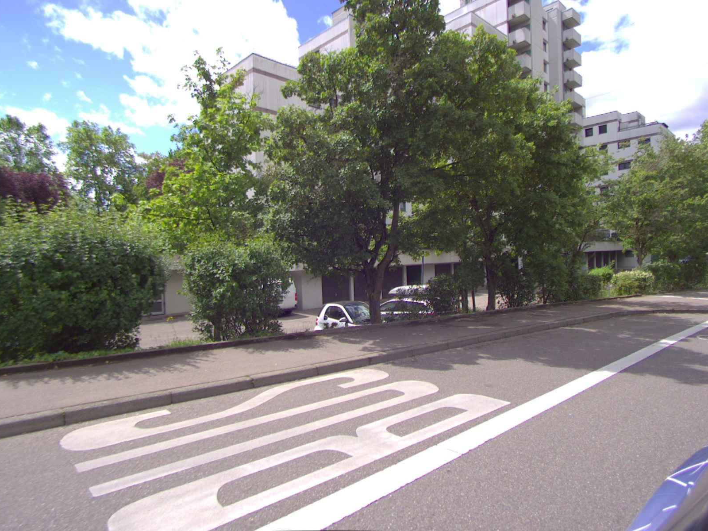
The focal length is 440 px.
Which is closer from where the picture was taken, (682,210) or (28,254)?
(28,254)

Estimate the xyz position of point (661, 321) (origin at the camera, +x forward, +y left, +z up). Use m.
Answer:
(11.97, -7.99, -1.40)

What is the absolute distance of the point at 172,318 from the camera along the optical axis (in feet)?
25.6

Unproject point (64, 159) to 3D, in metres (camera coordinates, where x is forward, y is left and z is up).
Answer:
(64.79, 44.39, 15.60)

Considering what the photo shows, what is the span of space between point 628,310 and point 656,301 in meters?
3.58

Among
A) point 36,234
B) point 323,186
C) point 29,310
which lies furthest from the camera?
point 323,186

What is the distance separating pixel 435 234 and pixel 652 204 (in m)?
16.3

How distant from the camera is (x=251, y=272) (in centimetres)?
766

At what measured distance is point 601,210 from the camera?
15618mm

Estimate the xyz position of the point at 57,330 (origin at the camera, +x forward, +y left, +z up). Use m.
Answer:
(6.37, 4.47, -0.95)

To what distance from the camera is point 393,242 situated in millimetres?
10752

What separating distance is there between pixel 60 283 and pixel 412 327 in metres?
6.52

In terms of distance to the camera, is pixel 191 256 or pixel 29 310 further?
pixel 191 256

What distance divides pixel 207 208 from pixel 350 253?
12.7ft

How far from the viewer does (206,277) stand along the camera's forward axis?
775 cm

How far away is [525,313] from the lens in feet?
40.1

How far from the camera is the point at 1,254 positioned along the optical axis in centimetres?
552

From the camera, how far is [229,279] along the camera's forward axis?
736 centimetres

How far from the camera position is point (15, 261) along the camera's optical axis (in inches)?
218

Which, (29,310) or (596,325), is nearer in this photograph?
(29,310)

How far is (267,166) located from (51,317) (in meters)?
5.25

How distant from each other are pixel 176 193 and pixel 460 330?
23.1ft

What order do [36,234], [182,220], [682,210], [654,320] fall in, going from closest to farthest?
1. [36,234]
2. [182,220]
3. [654,320]
4. [682,210]
